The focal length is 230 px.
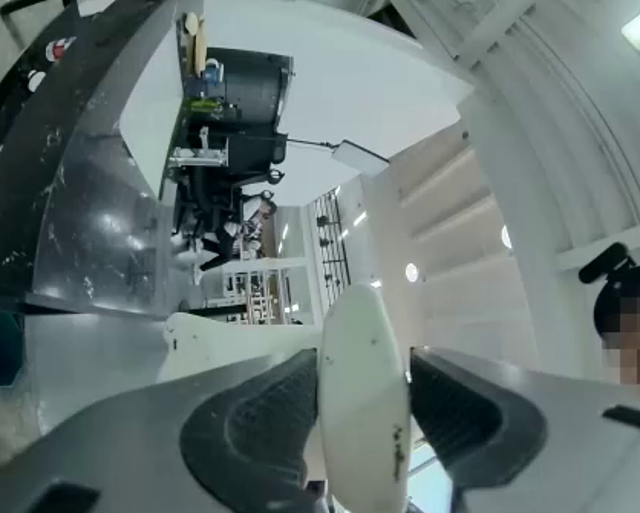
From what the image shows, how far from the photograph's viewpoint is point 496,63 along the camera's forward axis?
3.915 ft

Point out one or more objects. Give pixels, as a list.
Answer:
- white soap dish (363, 440)

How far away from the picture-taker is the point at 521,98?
3.578ft

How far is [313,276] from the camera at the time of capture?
655.1 cm

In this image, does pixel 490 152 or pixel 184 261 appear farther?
pixel 184 261

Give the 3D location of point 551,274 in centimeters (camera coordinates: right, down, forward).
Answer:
(142.0, 15.4, 100.7)

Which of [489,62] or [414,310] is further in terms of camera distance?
[414,310]

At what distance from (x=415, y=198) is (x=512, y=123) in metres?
6.04

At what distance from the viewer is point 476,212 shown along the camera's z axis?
4789 mm

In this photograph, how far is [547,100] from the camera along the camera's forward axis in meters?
0.91

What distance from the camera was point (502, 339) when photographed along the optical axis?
4.13 metres

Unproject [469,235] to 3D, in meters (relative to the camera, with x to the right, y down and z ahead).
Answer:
(3.822, -0.504, 5.145)

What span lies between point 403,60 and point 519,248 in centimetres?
146.7

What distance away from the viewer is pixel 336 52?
1.08 m

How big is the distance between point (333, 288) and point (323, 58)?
6.23 m

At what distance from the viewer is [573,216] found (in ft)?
3.00

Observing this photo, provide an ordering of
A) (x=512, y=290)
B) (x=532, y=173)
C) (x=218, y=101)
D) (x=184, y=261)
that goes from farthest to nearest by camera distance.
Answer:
(x=512, y=290) > (x=184, y=261) > (x=532, y=173) > (x=218, y=101)

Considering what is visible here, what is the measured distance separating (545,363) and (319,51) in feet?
7.90
